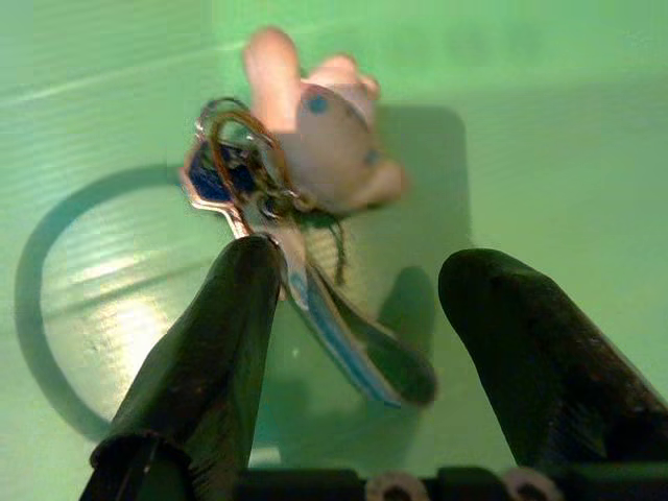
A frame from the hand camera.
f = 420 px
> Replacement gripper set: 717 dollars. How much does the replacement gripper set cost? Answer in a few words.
717 dollars
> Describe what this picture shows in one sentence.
Two dark gripper fingers reach toward a bunch of keys with a strap and a pale, blue-spotted toy-like charm on a shiny green surface.
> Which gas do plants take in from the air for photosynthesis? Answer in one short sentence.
Plants take in carbon dioxide.
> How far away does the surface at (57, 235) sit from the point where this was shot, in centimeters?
11.0 cm
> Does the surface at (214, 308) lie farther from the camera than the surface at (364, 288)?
no
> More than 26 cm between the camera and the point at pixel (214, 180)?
no
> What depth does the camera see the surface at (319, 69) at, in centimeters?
11.3 cm
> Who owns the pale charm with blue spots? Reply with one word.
Unknown
